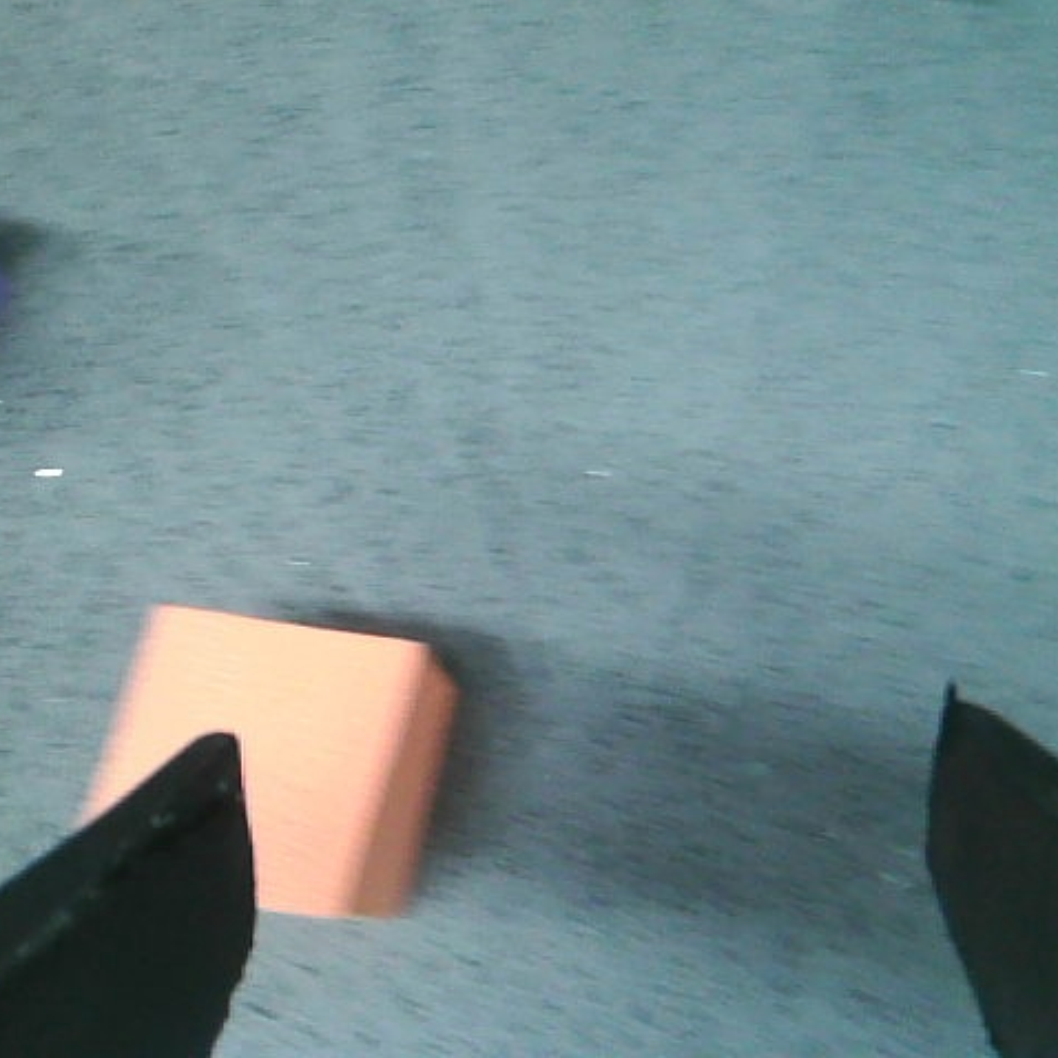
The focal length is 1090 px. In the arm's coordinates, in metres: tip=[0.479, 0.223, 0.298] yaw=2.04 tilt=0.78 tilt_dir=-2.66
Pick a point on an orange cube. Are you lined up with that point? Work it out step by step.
Orange cube: at (339, 716)
Where the gripper would land, going straight down: (608, 909)
Offset right in the image ≈ -0.057 m
Offset up in the image ≈ 0.036 m
Image right, in the arm's axes = (cos(yaw), sin(yaw)) = (cos(2.04), sin(2.04)) = (-0.452, 0.892)
Image up, in the arm's axes = (-sin(yaw), cos(yaw)) = (-0.892, -0.452)
Move = offset right × image right + offset up × image up = -0.057 × (-0.452, 0.892) + 0.036 × (-0.892, -0.452) = (-0.006, -0.067) m
Target = tip + move = (0.479, 0.223) + (-0.006, -0.067) = (0.473, 0.156) m
Distance to move = √((-0.006)² + (-0.067)²) = 0.067 m
Lined up (within 0.02 m)? 0.067 ≥ 0.02, so no
